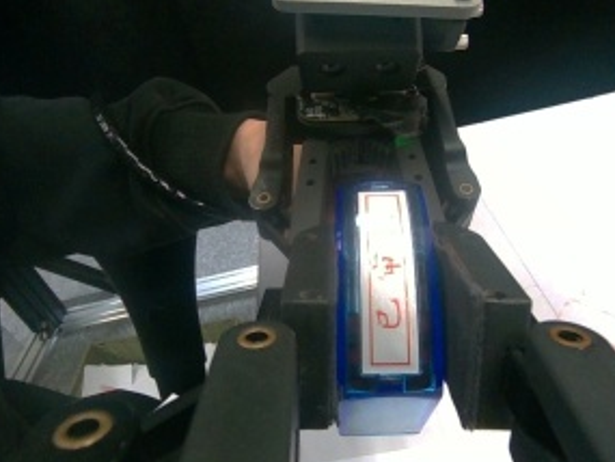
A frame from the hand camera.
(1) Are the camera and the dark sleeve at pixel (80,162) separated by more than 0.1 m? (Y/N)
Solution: Y
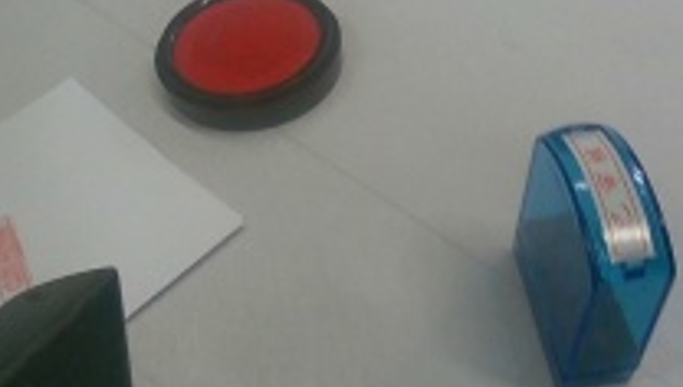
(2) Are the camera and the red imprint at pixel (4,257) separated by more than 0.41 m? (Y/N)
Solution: N
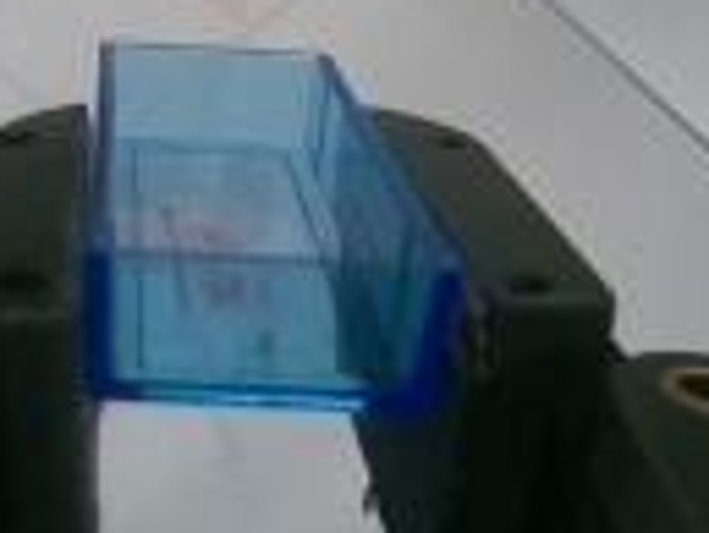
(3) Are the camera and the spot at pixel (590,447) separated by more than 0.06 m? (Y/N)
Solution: Y
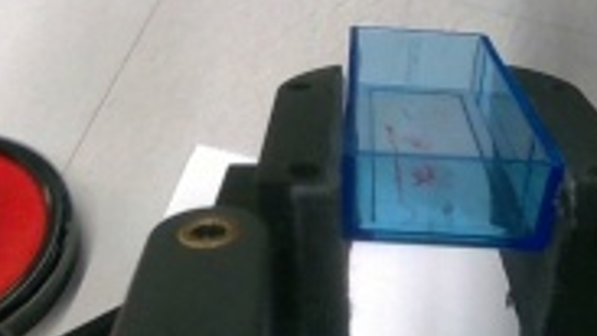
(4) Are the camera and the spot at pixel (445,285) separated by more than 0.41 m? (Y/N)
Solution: N
